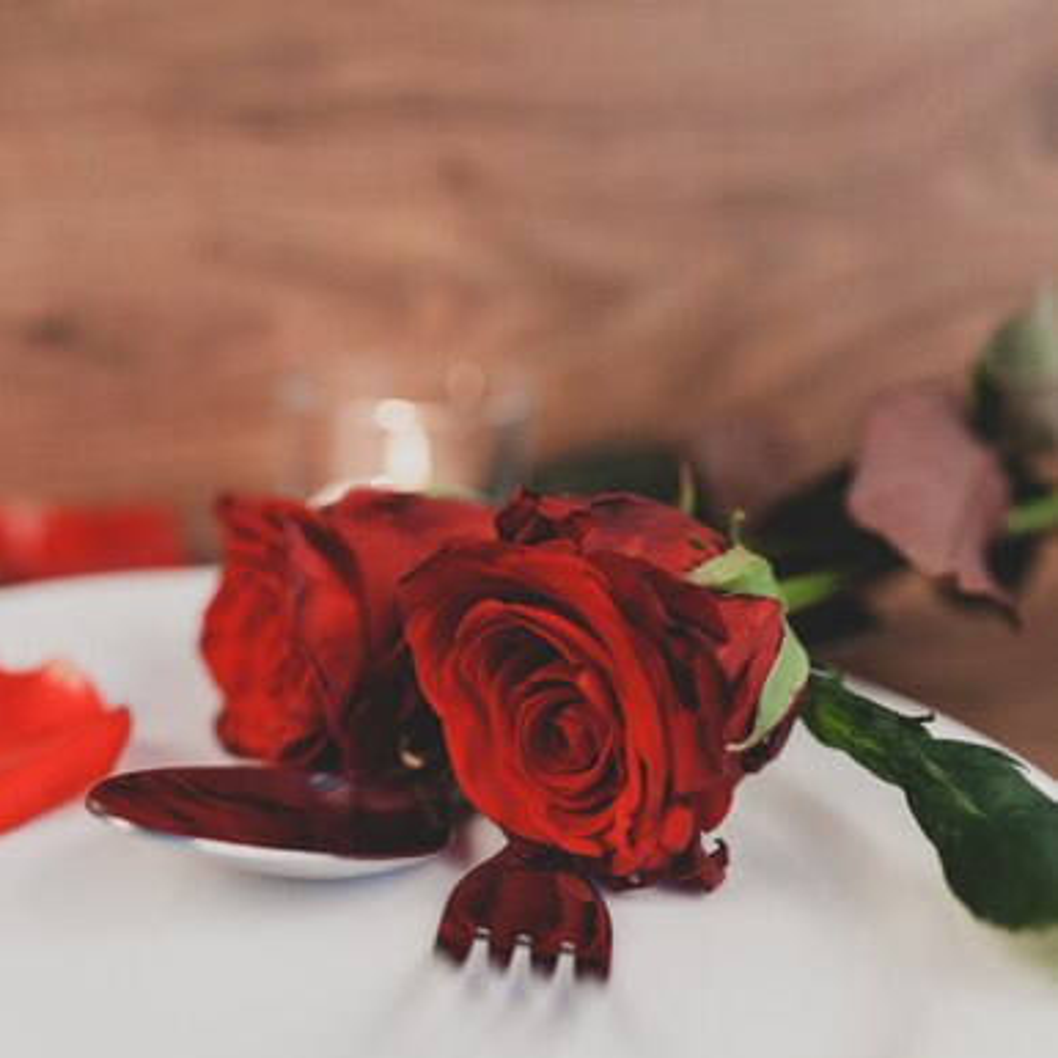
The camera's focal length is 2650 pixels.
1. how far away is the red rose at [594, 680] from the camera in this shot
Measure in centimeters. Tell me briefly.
The red rose at [594, 680] sits 39.1 centimeters from the camera.
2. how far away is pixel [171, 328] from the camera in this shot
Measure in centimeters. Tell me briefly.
Pixel [171, 328] sits 57.9 centimeters from the camera.
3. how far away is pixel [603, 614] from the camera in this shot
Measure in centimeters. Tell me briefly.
Pixel [603, 614] sits 38.7 centimeters from the camera.
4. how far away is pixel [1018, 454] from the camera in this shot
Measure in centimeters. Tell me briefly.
Pixel [1018, 454] sits 50.7 centimeters from the camera.
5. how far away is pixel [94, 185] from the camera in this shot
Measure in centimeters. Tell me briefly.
Pixel [94, 185] sits 56.2 centimeters from the camera.
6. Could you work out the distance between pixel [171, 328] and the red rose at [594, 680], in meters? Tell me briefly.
The 3D distance between pixel [171, 328] and the red rose at [594, 680] comes to 0.211 meters.
